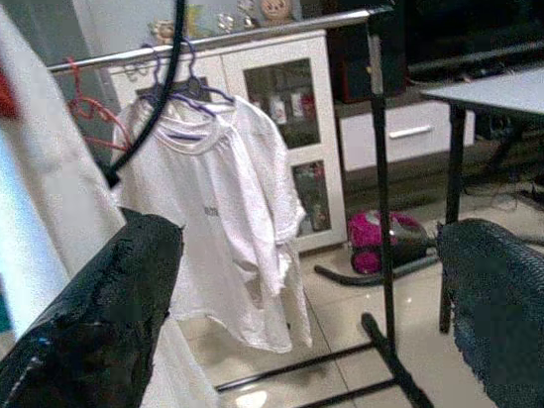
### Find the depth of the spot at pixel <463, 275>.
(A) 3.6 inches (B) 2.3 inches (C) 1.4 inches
(A)

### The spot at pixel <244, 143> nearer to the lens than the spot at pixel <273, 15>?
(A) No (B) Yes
(B)

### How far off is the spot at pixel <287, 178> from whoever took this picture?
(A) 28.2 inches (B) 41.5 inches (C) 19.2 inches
(A)

